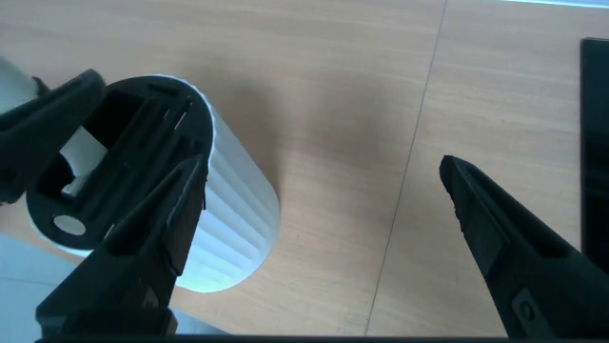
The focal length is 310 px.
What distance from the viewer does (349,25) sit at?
559 millimetres

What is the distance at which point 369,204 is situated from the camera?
0.420m

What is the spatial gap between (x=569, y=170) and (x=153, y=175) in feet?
1.587

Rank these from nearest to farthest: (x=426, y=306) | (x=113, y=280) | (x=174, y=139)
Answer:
(x=113, y=280) → (x=174, y=139) → (x=426, y=306)

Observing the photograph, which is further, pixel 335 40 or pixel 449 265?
pixel 335 40

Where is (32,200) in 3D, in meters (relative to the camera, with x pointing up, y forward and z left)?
(-0.022, 0.224, 0.197)

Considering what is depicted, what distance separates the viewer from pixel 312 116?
49.7 cm

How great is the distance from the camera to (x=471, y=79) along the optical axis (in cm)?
47.3

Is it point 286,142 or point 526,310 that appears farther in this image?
point 286,142

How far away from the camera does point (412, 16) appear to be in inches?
20.74

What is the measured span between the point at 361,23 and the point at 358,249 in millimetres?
395

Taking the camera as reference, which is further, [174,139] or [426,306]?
[426,306]

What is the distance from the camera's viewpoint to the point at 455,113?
45.9 cm

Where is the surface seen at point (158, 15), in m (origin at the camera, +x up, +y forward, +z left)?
(0.347, 0.694, 0.327)

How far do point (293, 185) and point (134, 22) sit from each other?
1.869ft

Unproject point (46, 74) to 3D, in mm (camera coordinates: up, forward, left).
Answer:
(206, 665, 555)

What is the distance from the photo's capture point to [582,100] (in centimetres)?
42.2

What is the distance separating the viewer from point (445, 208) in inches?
15.81

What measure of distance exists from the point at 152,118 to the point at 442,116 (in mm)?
392

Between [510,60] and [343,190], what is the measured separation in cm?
32.3

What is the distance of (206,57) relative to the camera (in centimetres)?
60.3

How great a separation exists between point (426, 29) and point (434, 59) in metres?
0.060

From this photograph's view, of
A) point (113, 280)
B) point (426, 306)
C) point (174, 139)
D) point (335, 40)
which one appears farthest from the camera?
point (335, 40)
